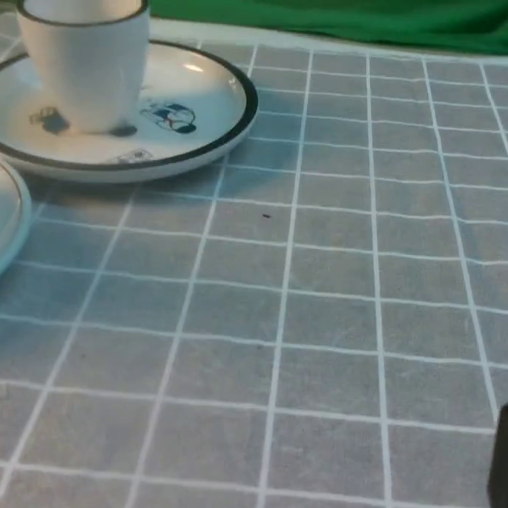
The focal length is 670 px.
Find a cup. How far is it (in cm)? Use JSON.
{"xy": [84, 34], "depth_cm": 38.5}
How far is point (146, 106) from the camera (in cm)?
45.6
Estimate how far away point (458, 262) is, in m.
0.357
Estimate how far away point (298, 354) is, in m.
0.299
